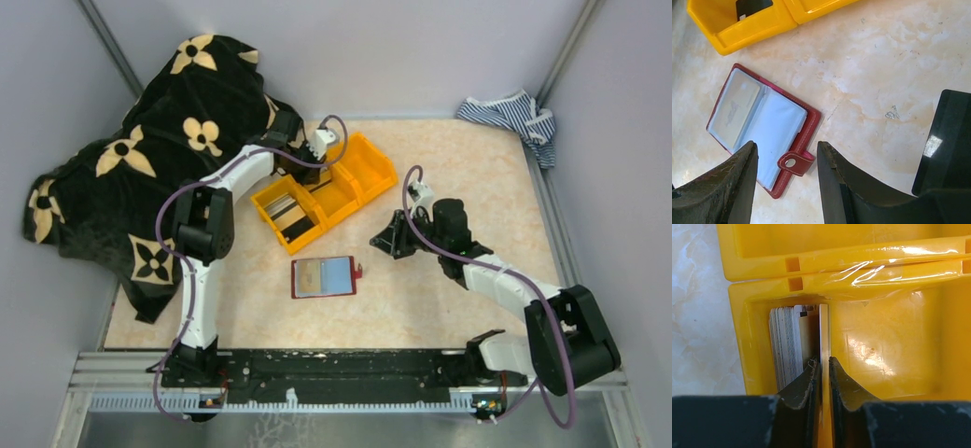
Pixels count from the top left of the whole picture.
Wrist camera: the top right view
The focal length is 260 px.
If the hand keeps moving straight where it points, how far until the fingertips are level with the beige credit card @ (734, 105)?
The beige credit card @ (734, 105): 13.3 cm.
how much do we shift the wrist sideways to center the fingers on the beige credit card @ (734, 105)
For the beige credit card @ (734, 105): 7.2 cm to the left.
